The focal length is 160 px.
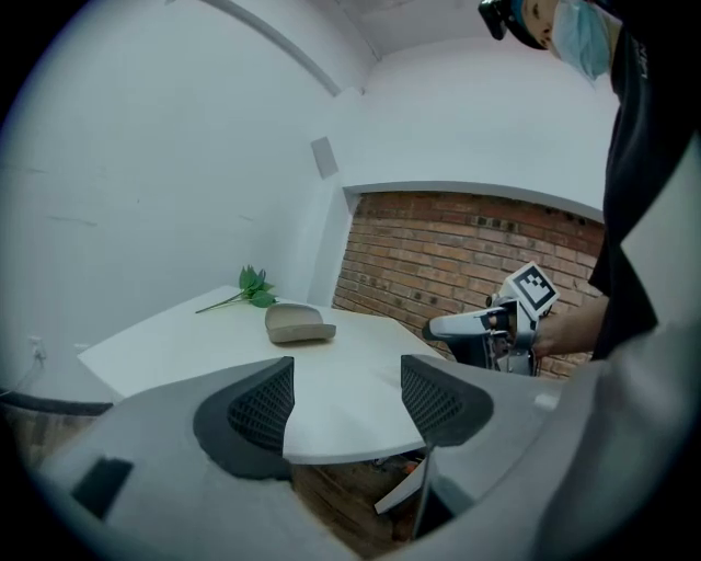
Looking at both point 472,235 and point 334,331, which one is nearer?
point 334,331

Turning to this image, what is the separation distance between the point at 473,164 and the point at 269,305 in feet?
3.16

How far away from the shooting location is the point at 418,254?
77.4 cm

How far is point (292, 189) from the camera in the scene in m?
0.82

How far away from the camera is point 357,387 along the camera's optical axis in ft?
0.88

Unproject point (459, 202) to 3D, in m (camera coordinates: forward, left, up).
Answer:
(0.673, -0.524, 0.368)

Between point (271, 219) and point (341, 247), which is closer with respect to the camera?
point (271, 219)

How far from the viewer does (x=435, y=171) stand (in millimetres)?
605

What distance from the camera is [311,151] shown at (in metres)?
0.83

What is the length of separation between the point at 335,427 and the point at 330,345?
0.23m

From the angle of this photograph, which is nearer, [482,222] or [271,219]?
[482,222]

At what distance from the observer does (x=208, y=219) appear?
1.790 feet

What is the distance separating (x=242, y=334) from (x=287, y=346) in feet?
0.35

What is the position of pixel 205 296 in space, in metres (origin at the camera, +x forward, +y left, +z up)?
(0.436, 0.472, -0.059)

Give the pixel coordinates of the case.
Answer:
[298,323]

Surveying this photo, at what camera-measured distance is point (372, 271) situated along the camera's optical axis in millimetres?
907

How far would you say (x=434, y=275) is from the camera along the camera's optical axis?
2.369ft

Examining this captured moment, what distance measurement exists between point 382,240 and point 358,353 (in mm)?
658
